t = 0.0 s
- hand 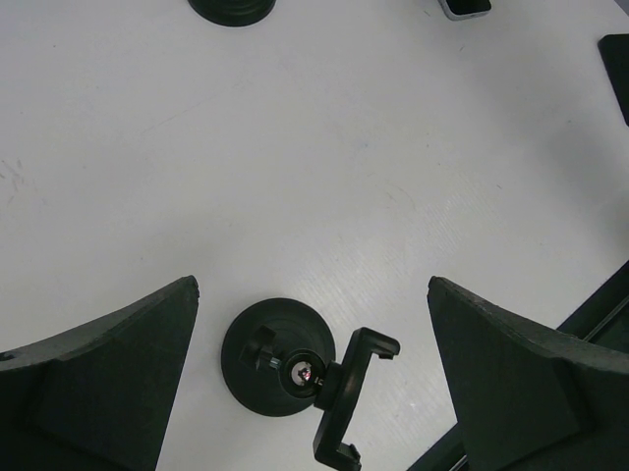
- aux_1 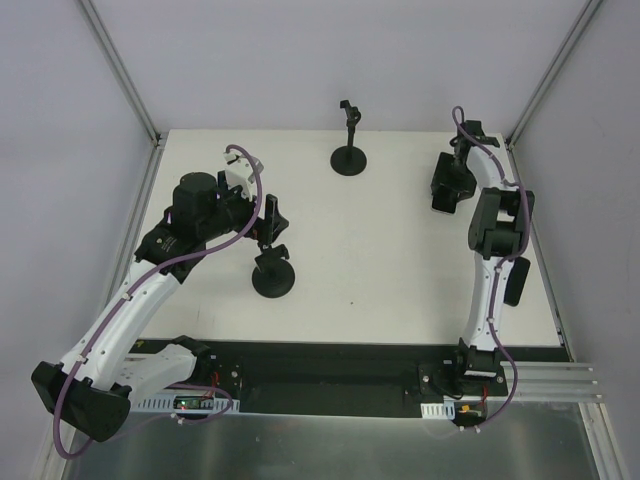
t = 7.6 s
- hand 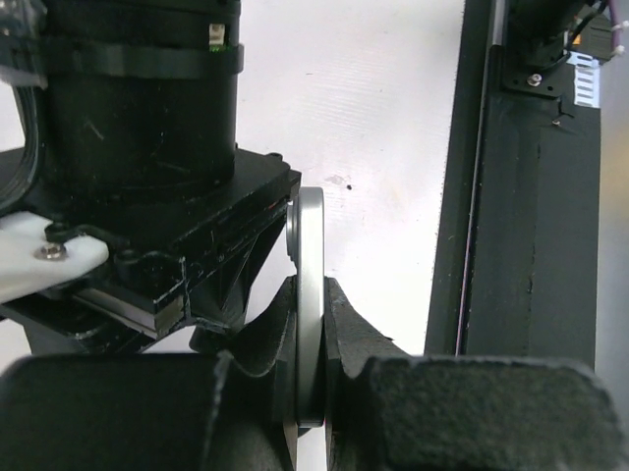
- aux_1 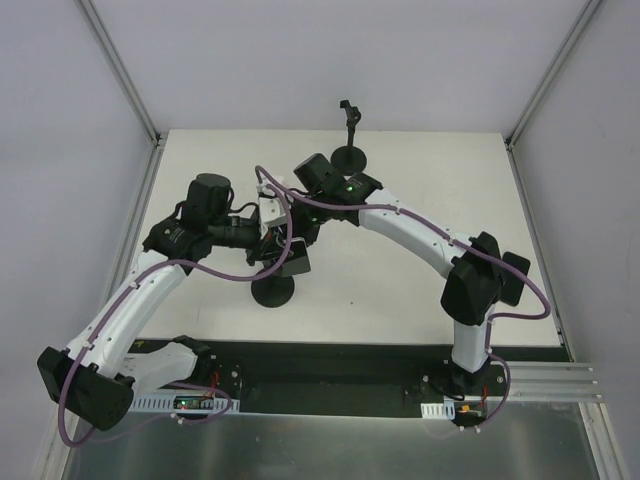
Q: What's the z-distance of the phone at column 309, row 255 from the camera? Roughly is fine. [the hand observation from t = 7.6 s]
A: Seen from the camera, the phone at column 309, row 255 lies at a depth of 4 inches.
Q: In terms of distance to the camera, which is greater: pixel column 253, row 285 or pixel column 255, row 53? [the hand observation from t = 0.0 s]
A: Ranking pixel column 253, row 285 and pixel column 255, row 53 by depth, the farther comes out as pixel column 255, row 53.
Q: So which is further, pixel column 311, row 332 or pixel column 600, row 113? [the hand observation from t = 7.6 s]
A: Checking pixel column 311, row 332 against pixel column 600, row 113, the farther from the camera turns out to be pixel column 600, row 113.
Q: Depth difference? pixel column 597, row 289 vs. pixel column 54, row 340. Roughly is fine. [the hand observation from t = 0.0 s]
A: Behind pixel column 54, row 340, at a greater camera distance, sits pixel column 597, row 289, by 15 inches.
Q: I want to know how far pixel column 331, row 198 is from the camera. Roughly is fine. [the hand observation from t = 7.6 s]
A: In camera coordinates, pixel column 331, row 198 has a depth of 16 inches.
